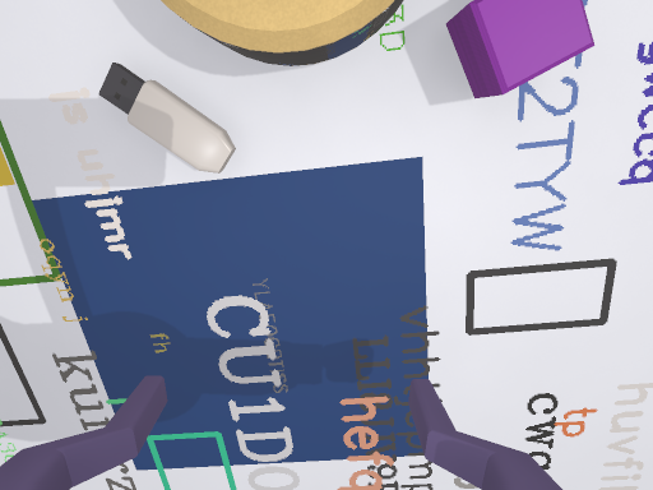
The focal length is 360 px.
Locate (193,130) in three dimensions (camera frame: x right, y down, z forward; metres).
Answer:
(-0.045, -0.038, 0.122)

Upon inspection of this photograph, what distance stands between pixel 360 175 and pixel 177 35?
0.252 ft

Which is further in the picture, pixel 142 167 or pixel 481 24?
pixel 142 167

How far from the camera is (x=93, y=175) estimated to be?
137 millimetres

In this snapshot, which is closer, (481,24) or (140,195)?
(481,24)

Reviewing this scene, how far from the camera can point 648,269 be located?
0.141 metres

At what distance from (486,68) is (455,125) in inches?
1.00

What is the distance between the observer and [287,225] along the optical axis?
0.462 feet

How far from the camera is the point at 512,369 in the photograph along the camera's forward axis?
0.159m

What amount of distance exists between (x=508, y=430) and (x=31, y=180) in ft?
0.752

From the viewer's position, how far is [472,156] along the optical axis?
130mm

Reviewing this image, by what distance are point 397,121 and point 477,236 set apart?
0.175 feet

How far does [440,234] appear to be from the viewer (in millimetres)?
140

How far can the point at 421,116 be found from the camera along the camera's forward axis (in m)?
0.126

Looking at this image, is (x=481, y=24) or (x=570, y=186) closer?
(x=481, y=24)

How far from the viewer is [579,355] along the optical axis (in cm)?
15.5

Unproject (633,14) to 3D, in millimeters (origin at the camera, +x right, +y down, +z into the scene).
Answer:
(96, -72, 114)
